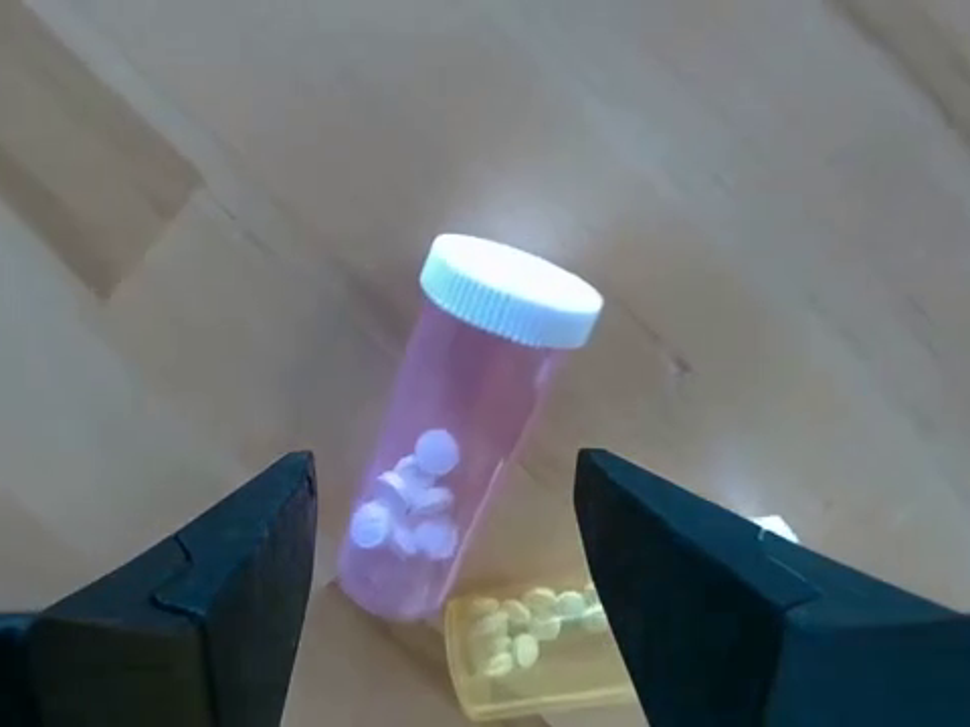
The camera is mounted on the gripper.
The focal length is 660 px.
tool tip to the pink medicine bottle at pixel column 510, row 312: 31 mm
